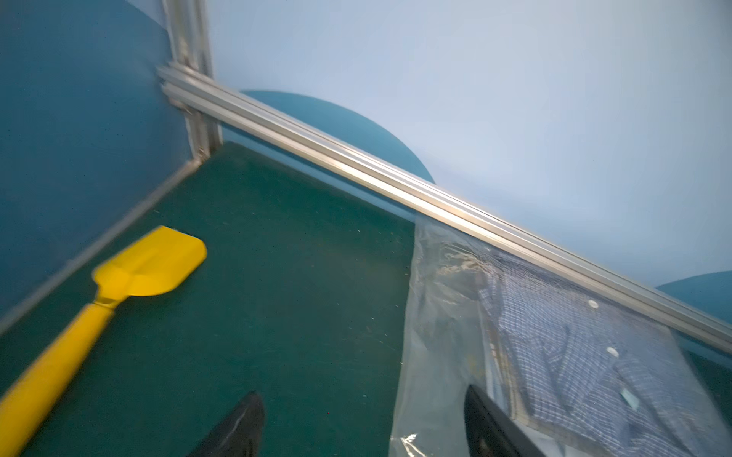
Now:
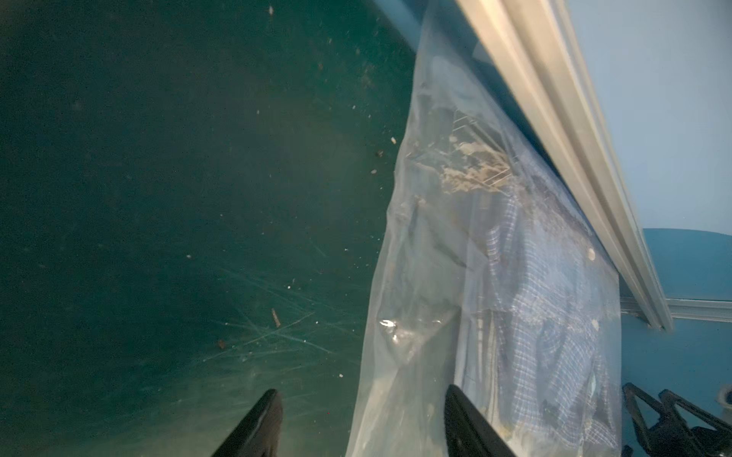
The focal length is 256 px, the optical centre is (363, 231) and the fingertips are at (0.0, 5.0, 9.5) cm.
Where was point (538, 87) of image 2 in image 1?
[468, 223]
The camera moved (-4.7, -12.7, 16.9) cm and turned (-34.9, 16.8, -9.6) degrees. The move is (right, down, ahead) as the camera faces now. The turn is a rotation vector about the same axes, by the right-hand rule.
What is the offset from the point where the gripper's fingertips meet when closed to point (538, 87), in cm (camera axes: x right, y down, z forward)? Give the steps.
Match in image 1: (468, 223)
Lens distortion: small
Without the rotation = (468, 223) rotated by (34.9, -16.8, 9.6) degrees = (413, 65)
Shift in x = 413 - 538 = -125 px
Pixels from centre = 413 - 363 = 50 px
Depth = (focal length * move right - pixels from centre * move ahead) / shift = (256 * (-4.7) - 50 * 16.9) / (-125) = (-1203.2 - 845) / (-125) = -2048.2 / (-125) = 16.4 cm
Right of the camera ~ 11.3 cm
Down from the camera ~ -8.7 cm
From the fingertips = (right, down, depth) - fingertips = (11.3, -8.7, 16.4) - (0.0, 5.0, 9.5) = (11.3, -13.7, 6.9) cm
Between the fingers? no
